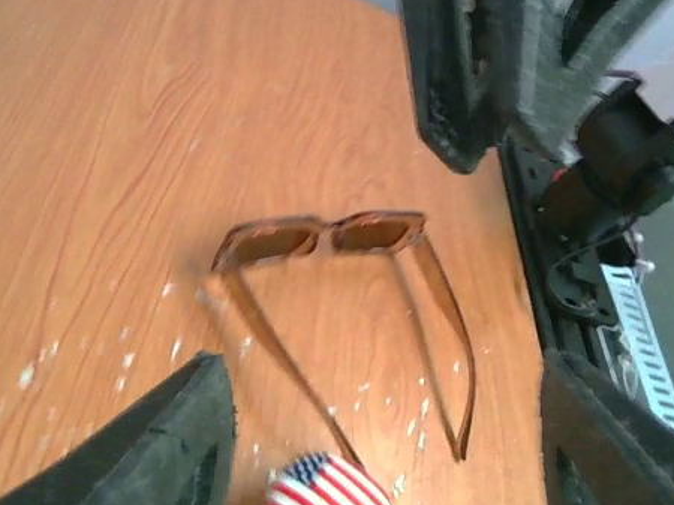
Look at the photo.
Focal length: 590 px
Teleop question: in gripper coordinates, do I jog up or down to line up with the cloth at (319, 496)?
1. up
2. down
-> 2
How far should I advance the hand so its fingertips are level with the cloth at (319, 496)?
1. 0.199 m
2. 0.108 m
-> 2
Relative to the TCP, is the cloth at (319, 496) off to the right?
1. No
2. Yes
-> 1
